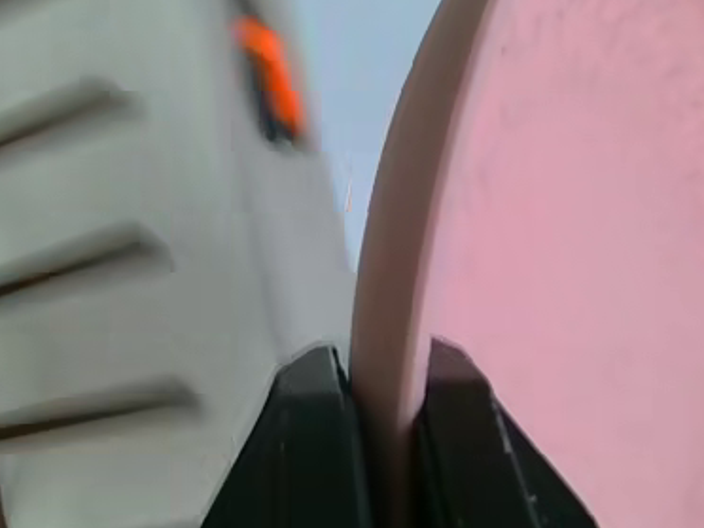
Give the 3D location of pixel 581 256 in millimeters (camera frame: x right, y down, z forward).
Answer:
(45, -1, 151)

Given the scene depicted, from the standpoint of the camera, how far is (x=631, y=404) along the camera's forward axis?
0.165 metres

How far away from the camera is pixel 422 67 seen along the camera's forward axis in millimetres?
90

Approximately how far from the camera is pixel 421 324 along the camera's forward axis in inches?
2.96

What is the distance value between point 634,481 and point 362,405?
0.109 metres

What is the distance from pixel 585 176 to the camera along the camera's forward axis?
15.4 centimetres

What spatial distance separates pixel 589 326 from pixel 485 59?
0.277 feet

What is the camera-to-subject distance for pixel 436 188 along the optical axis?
77mm

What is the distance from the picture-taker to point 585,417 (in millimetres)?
149

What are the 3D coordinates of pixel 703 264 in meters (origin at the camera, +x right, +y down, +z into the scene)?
(0.088, 0.000, 0.196)

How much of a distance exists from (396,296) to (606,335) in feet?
0.310

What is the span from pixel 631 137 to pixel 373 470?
120 mm

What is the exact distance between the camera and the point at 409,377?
0.075 m

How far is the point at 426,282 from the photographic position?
75 mm

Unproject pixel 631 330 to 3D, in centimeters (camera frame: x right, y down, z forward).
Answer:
(6.0, 1.5, 16.7)

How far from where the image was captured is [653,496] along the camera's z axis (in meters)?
0.169

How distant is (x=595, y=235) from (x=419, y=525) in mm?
100
